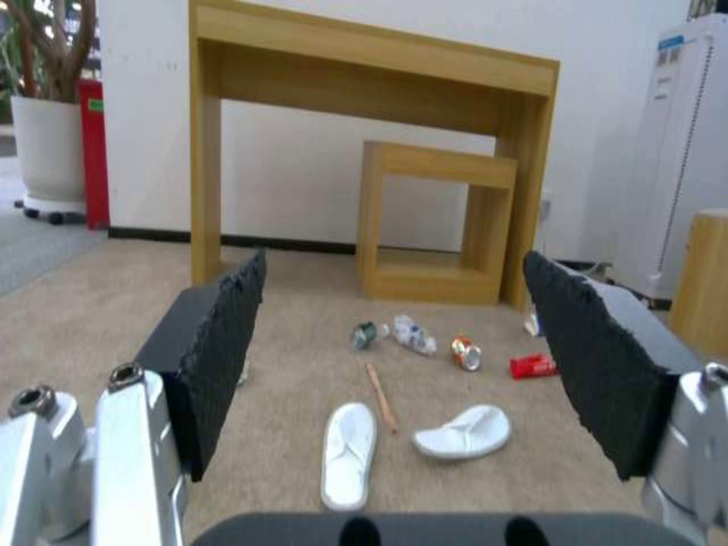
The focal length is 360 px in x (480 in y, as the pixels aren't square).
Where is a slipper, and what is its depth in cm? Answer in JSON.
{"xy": [349, 440], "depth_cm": 72.6}
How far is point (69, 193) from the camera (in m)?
1.90
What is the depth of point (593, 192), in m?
2.23
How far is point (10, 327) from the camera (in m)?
1.01
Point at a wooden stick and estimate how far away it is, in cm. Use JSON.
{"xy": [387, 414], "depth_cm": 84.2}
